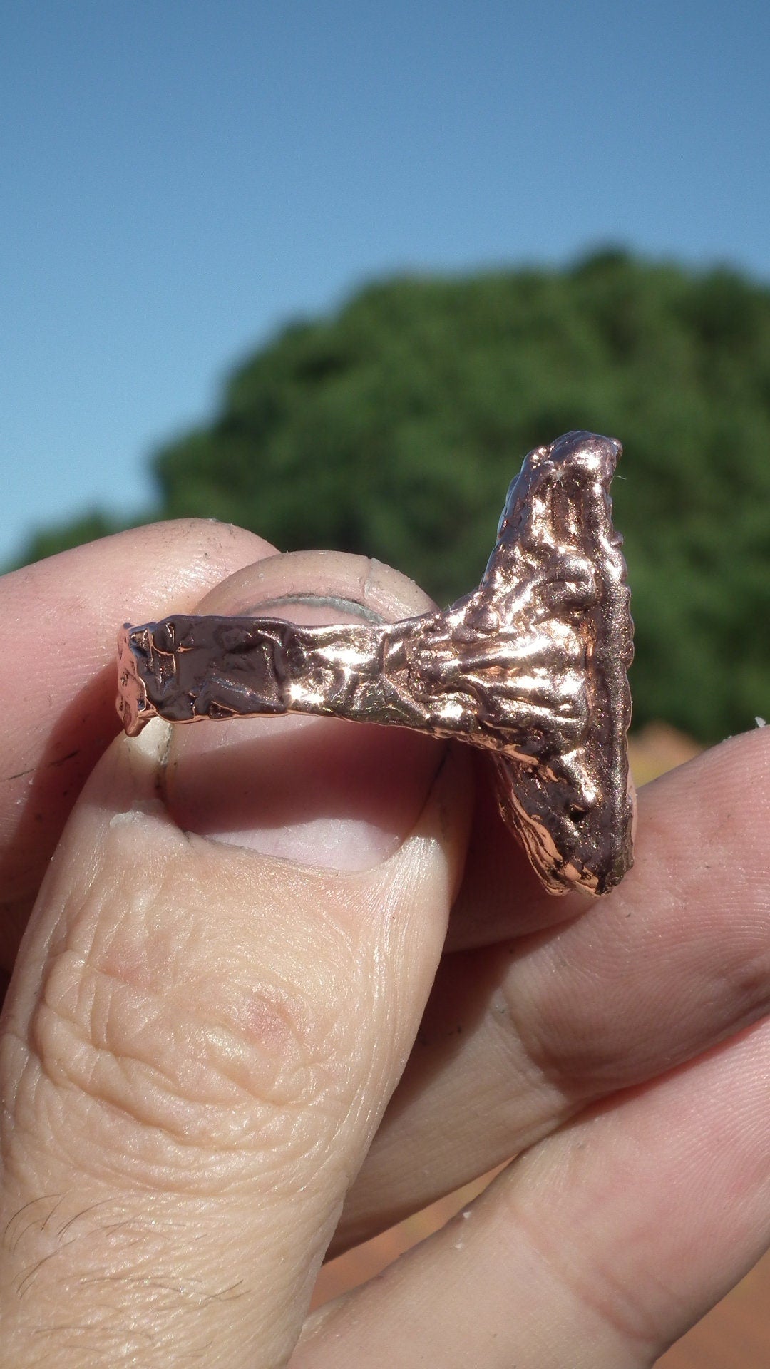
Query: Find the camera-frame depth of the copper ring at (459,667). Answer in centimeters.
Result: 8.2 cm.
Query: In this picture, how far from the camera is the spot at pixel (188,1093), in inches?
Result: 3.1 in.
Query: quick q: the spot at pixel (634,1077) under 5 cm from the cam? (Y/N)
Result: N.
